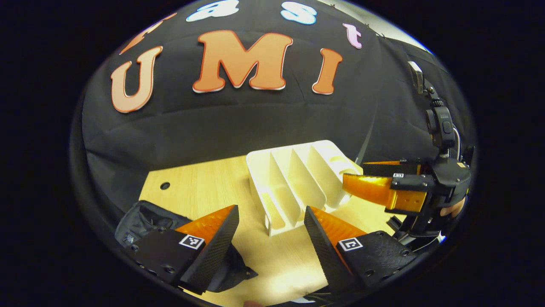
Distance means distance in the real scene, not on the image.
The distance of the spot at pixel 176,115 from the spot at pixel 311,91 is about 24.7 inches.
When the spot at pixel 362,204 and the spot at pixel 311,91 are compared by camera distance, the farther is the spot at pixel 311,91.
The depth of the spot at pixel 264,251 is 12.2 inches.
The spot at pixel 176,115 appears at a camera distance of 17.8 inches.
